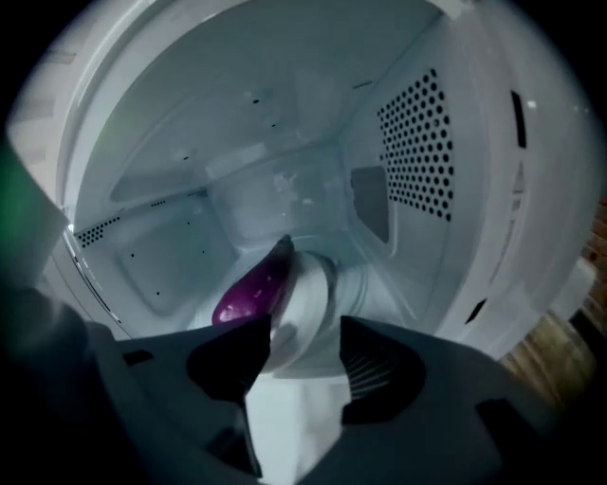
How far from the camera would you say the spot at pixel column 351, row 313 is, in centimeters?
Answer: 12.7 cm
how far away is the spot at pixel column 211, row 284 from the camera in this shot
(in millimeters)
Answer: 227 mm
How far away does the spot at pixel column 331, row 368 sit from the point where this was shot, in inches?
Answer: 3.9 in
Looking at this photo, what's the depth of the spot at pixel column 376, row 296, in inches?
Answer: 5.1 in
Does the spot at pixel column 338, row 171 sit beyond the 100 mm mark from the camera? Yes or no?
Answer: Yes
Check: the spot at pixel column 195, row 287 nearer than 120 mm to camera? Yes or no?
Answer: No
